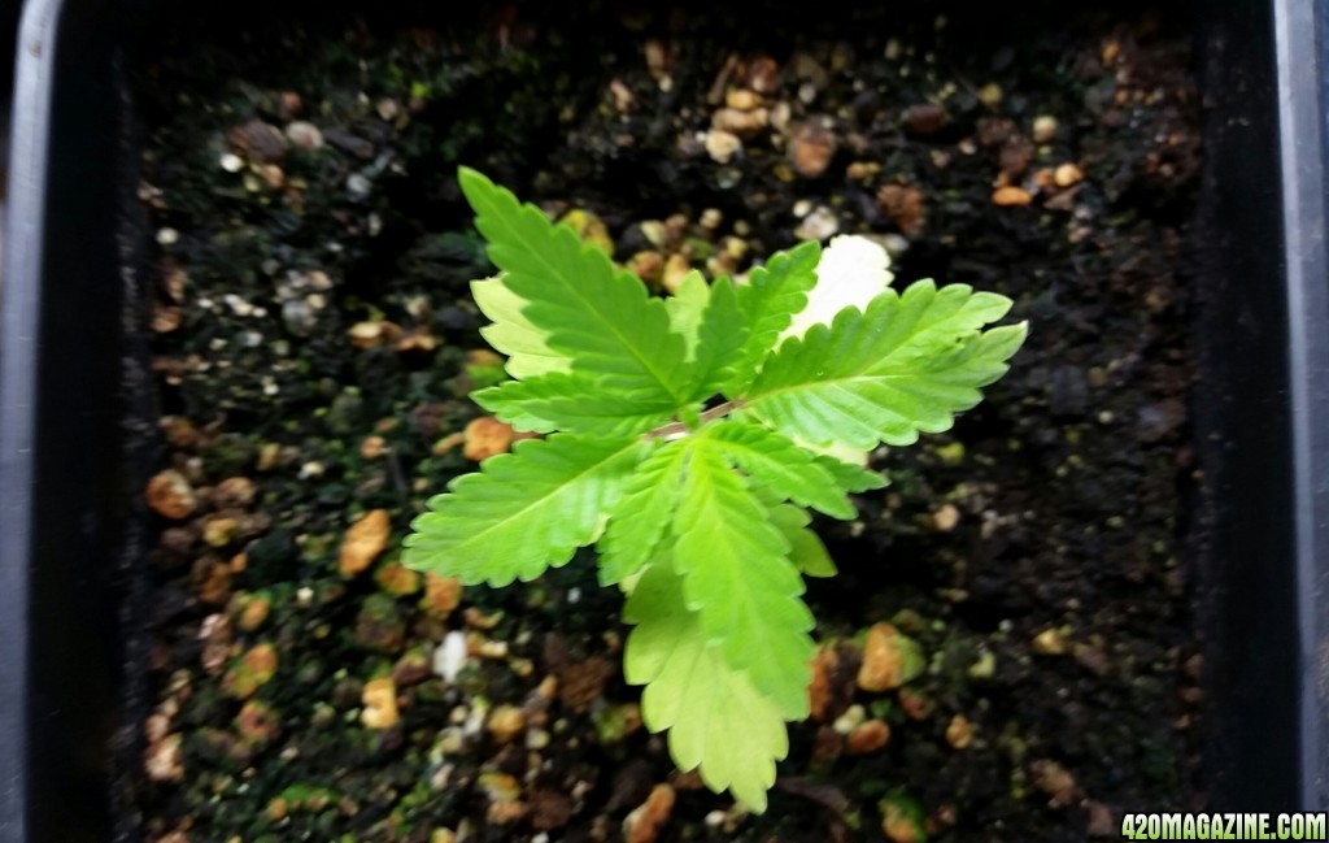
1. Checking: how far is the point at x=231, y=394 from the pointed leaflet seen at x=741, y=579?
The distance is about 6.5 cm.
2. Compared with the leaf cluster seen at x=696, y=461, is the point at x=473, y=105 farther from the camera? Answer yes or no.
Yes
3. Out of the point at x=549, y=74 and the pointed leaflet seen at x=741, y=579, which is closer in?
The pointed leaflet seen at x=741, y=579, by the look of it.
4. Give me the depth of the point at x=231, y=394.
Maybe 13.3 cm.
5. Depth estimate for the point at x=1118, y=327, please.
The point at x=1118, y=327 sits about 13.9 cm away.
